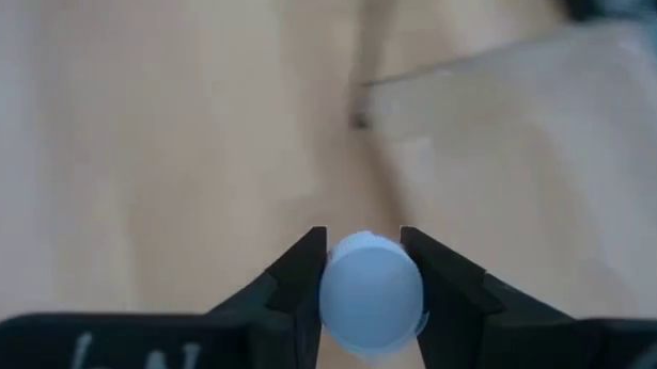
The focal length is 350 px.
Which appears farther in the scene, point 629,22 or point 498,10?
point 498,10

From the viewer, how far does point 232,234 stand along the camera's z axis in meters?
0.246

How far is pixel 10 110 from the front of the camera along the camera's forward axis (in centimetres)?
26.7

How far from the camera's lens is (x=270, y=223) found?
24.8 centimetres

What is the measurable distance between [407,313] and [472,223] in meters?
0.140

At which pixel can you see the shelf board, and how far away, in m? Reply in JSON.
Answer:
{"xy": [525, 122], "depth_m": 0.222}

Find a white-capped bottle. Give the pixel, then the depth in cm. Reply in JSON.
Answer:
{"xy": [371, 293], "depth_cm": 8.3}

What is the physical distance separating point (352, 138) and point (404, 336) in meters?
0.196

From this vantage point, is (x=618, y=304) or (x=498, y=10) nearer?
(x=618, y=304)

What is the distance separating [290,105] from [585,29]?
215mm

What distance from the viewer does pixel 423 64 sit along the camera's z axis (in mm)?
281

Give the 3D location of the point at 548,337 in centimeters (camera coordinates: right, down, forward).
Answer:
(2.9, 2.0, 4.6)

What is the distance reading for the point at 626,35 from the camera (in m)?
0.237

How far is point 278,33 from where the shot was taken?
0.941 ft

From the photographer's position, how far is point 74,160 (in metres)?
0.258

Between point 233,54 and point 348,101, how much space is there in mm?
101

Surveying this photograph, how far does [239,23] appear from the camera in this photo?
28.9 centimetres

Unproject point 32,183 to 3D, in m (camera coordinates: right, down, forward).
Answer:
(-0.216, 0.000, 0.253)

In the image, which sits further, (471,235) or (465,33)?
(465,33)
